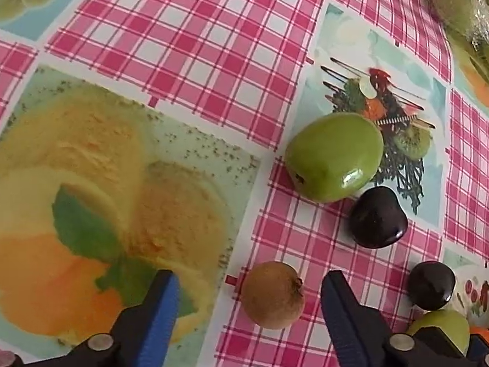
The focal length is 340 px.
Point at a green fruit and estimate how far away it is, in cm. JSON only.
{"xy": [335, 155], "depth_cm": 13.2}
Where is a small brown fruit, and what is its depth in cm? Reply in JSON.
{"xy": [271, 296], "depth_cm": 12.0}
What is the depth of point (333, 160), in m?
0.13
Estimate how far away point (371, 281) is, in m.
0.16
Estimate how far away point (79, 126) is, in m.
0.13
